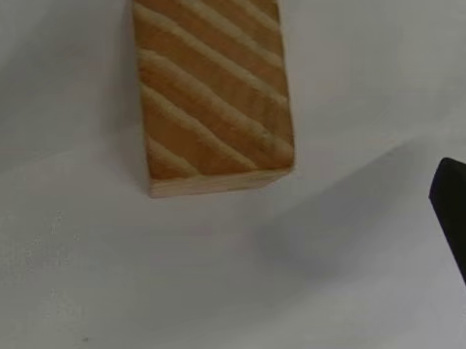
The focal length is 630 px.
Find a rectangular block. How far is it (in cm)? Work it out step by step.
Location: (212, 83)
Opposite edges: (139, 90), (287, 75)
Apparent size = sqrt((287 - 139)**2 + (90 - 75)**2) = 149 px
Physical size ~ 2.4 cm
Depth = focal length * physical size / apparent size = 630 * 2.4 / 149 = 10.1 cm
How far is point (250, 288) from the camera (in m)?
0.158
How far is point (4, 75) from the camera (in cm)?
11.5
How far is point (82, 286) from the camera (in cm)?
15.3
